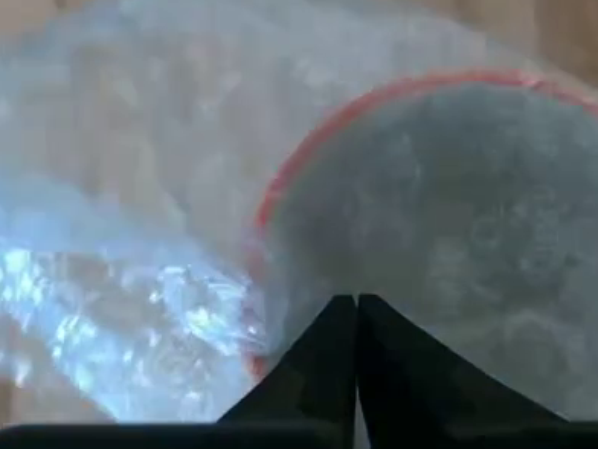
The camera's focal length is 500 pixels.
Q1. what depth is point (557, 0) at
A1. Approximately 20.0 cm

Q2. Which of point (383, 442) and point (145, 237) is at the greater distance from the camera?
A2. Point (145, 237)

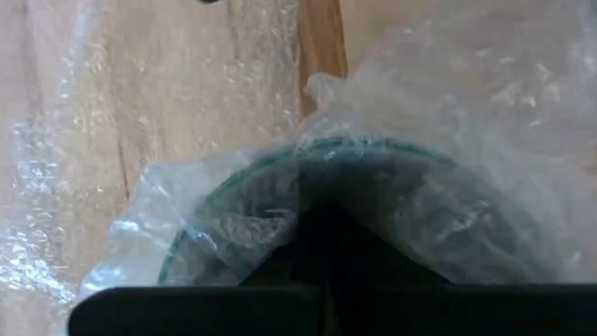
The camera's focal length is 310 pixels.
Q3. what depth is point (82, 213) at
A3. Approximately 15.8 cm

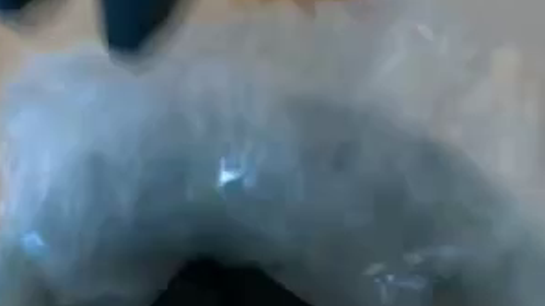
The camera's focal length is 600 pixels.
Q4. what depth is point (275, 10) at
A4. Approximately 20.2 cm

